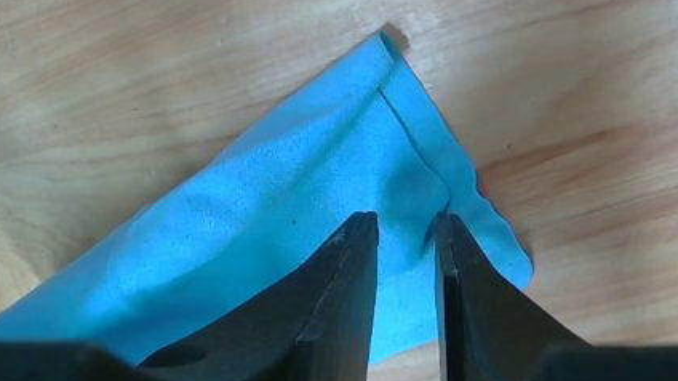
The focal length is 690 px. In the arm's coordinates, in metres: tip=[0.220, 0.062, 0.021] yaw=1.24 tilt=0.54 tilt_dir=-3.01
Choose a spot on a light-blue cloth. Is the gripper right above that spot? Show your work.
Light-blue cloth: pixel (355, 149)
Spot straight below the gripper: (408, 225)
Error right in the picture ≈ -0.011 m
Error up in the picture ≈ 0.017 m
Picture right, in the arm's axes = (cos(yaw), sin(yaw)) = (cos(1.24), sin(1.24)) = (0.325, 0.946)
Picture up, in the arm's axes = (-sin(yaw), cos(yaw)) = (-0.946, 0.325)
Move = error right × picture right + error up × picture up = -0.011 × (0.325, 0.946) + 0.017 × (-0.946, 0.325) = (-0.020, -0.005) m
Target = tip + move = (0.220, 0.062) + (-0.020, -0.005) = (0.200, 0.057) m
Length of the move = √((-0.020)² + (-0.005)²) = 0.021 m
Lined up (within 0.02 m)? 0.021 ≥ 0.02, so no
